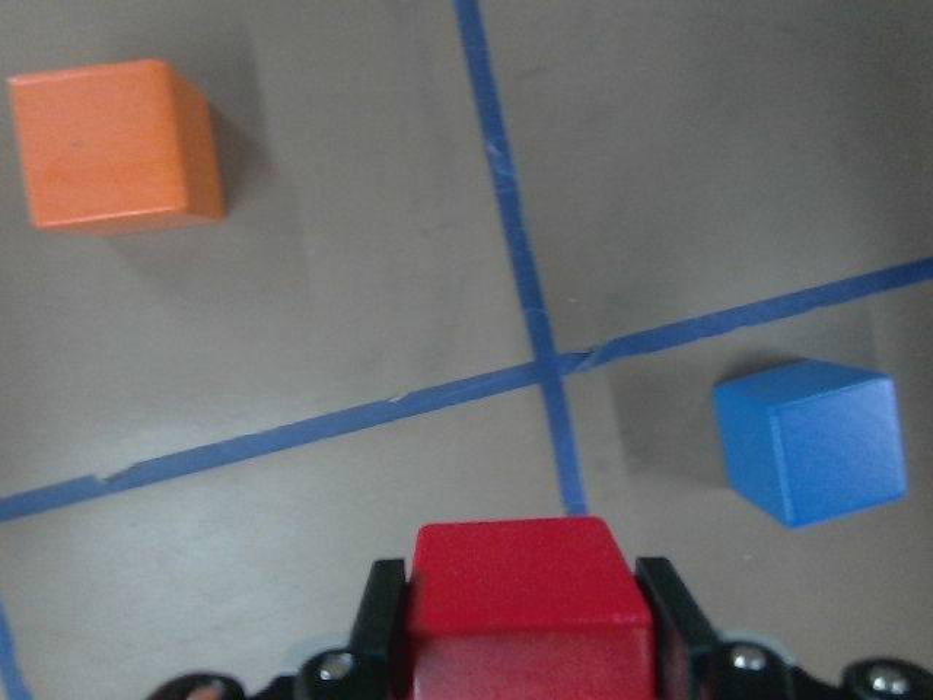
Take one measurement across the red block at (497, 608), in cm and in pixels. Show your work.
Actual size: about 4.7 cm
Endpoints: (410, 608), (647, 608)
Apparent size = 647 - 410 = 237 px
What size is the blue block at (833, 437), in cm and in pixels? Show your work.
Actual size: about 6.5 cm
Endpoints: (725, 457), (899, 426)
Apparent size = sqrt((899 - 725)^2 + (457 - 426)^2) = 177 px
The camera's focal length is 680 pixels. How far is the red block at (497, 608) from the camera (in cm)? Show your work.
Distance from the camera = focal length * actual size / apparent size = 680 * 4.7 / 237 = 13.5 cm
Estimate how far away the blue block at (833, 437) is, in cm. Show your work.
Distance from the camera = focal length * actual size / apparent size = 680 * 6.5 / 177 = 25.0 cm
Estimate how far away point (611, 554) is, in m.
0.157
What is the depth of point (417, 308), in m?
0.278
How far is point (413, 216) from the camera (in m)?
0.274
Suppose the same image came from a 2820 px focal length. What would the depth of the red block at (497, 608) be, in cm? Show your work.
Distance from the camera = focal length * actual size / apparent size = 2820 * 4.7 / 237 = 55.9 cm
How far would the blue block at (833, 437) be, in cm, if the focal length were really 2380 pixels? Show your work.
Distance from the camera = focal length * actual size / apparent size = 2380 * 6.5 / 177 = 87.4 cm
